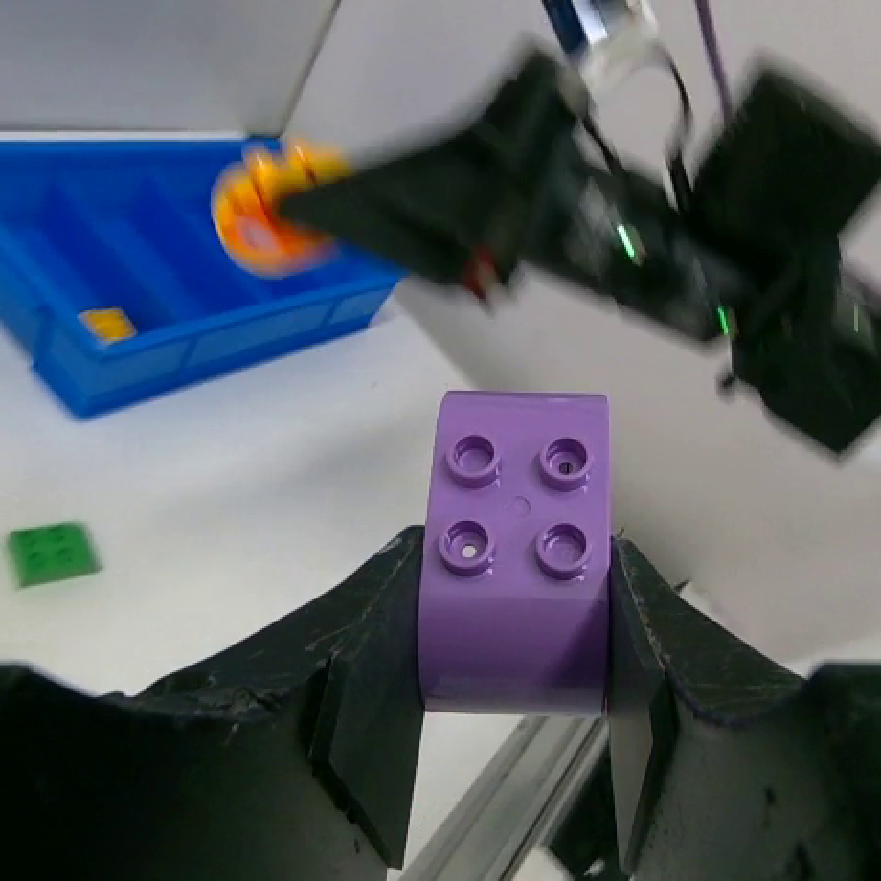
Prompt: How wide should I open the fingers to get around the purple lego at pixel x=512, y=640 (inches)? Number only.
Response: 1.2

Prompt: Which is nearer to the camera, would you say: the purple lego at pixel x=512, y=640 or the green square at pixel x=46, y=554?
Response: purple lego

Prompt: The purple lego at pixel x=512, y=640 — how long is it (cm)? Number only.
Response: 5.7

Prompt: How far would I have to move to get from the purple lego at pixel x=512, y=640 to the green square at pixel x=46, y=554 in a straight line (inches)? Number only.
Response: 18.0

